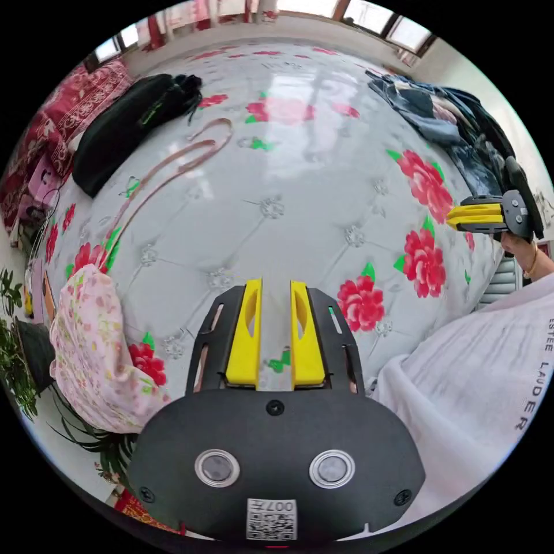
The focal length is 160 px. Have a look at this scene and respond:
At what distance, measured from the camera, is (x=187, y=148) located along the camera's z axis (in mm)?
304

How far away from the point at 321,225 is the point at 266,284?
16.2 cm

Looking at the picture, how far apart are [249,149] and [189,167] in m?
0.150

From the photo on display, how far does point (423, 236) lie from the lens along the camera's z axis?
1.100 feet

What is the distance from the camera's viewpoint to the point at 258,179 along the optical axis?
310 millimetres

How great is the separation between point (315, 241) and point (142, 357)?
1.499 feet

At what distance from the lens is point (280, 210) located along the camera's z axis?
309 millimetres

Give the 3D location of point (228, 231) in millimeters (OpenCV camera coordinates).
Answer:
(-100, -97, 299)

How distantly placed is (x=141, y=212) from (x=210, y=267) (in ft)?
0.794

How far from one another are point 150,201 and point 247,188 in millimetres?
240

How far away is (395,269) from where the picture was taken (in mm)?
322

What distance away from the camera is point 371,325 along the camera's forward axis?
0.309 meters

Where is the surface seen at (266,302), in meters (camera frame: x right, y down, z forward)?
(-0.024, 0.037, 0.291)

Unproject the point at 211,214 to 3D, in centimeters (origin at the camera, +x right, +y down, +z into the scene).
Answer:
(-13.8, -13.5, 29.8)

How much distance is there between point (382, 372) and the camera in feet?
0.948

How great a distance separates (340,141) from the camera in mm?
337

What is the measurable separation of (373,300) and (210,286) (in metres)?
0.332

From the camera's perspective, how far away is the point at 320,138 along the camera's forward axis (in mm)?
332
